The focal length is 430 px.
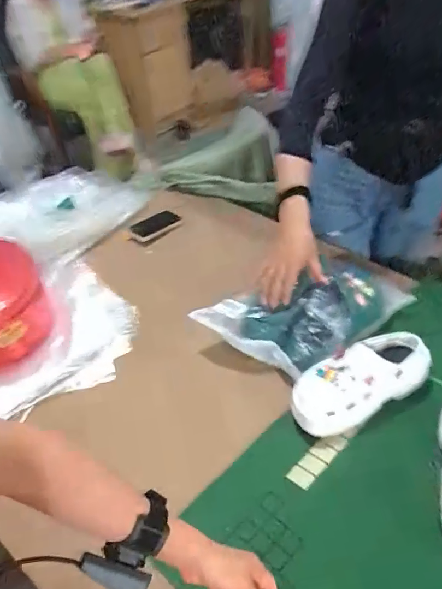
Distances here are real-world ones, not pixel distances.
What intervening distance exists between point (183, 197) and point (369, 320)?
2.232 feet

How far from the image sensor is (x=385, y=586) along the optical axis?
523 millimetres

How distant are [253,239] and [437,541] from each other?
0.702 m

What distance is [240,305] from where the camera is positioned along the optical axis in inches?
32.93

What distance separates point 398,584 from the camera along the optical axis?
1.724ft

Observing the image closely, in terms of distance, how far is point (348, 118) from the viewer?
3.722 feet

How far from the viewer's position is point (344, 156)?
1.081 metres

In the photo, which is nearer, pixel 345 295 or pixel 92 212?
pixel 345 295

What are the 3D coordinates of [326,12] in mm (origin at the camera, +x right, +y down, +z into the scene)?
(191, -504, 922)

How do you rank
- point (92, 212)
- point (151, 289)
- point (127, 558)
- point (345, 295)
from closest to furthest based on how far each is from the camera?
point (127, 558) → point (345, 295) → point (151, 289) → point (92, 212)

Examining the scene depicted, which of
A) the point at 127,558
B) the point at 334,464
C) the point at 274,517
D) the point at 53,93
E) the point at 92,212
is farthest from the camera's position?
the point at 53,93

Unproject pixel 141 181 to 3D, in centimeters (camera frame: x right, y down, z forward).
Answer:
(-24.6, -32.5, 138.2)

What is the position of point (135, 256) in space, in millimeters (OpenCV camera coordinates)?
(-218, -85, 1106)

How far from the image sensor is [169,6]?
2.482 meters

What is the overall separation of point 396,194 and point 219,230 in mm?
432

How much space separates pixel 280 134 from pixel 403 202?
0.377 meters

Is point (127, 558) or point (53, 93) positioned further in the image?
point (53, 93)

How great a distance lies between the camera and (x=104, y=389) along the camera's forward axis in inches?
30.35

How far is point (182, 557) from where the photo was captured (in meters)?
0.377

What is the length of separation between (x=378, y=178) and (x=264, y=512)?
32.69 inches

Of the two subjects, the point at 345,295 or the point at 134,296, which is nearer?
the point at 345,295

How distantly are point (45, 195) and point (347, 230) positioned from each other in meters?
0.822

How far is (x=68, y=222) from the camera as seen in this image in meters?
1.195
